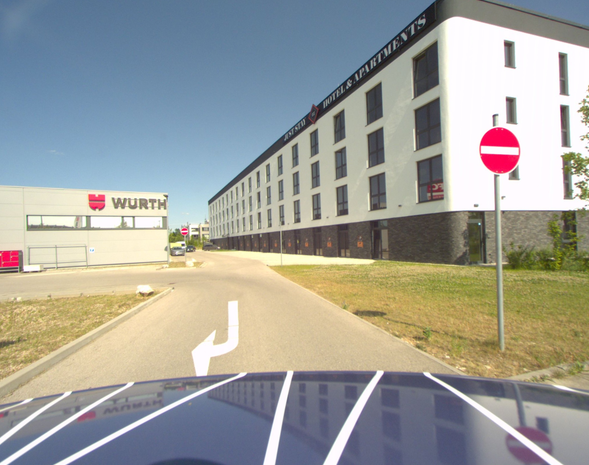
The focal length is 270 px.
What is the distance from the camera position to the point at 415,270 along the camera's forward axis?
12.8 m

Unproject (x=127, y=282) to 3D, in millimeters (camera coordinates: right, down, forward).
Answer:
(-8943, 2673, 14092)

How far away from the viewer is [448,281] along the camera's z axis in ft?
30.1

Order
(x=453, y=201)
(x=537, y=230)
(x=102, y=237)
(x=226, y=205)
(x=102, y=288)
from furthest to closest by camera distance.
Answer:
(x=226, y=205) > (x=102, y=237) > (x=537, y=230) > (x=453, y=201) > (x=102, y=288)

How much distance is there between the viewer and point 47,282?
49.4 feet

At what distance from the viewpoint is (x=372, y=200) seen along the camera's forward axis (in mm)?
19908

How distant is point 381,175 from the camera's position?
18.9m

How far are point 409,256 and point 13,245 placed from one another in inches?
1143

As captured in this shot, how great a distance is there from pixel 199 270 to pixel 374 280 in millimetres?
12202

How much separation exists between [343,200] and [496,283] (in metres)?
15.1

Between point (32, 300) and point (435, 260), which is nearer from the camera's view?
point (32, 300)

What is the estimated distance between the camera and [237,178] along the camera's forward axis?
51976mm

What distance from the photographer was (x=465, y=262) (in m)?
14.0

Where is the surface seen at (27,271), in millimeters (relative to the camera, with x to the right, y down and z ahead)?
(-19878, 2894, 19439)

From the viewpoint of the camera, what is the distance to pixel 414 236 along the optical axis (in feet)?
53.5

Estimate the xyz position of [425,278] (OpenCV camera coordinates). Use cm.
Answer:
(494, 174, 1004)

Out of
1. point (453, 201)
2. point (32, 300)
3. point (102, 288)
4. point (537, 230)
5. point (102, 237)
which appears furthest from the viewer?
point (102, 237)

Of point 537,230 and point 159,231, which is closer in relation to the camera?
point 537,230

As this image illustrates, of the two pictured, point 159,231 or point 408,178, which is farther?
point 159,231

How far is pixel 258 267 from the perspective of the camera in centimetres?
1800

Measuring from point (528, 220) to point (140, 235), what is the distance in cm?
2874

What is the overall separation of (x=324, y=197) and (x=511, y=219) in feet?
45.4

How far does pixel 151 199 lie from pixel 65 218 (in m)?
6.61
